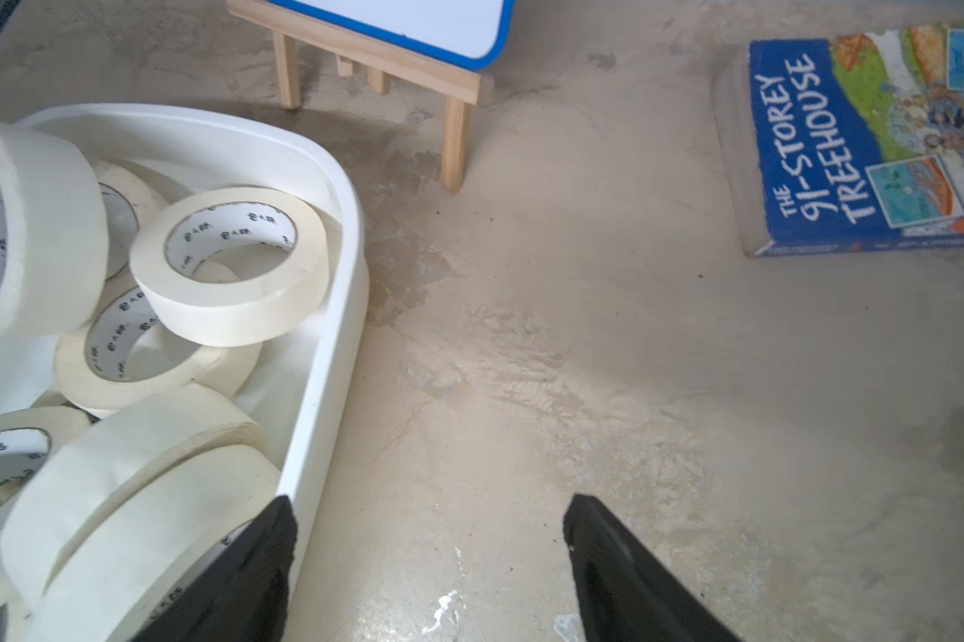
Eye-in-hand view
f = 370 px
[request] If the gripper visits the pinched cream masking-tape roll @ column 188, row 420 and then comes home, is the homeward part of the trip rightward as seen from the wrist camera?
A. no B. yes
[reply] B
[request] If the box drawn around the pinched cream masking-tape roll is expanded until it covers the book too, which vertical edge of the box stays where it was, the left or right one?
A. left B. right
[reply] A
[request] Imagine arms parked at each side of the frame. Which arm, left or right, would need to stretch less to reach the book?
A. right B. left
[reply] A
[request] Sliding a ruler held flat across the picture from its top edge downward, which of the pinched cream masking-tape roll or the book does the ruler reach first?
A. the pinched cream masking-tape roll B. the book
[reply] B
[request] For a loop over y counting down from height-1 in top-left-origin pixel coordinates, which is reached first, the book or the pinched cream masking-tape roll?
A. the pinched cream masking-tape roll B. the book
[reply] A
